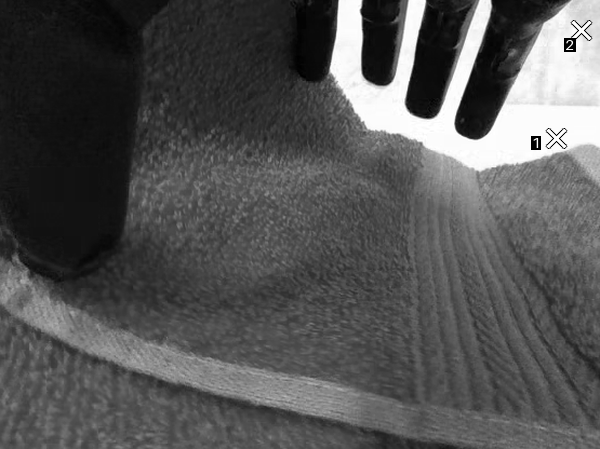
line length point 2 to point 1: 228 mm
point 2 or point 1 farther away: point 2
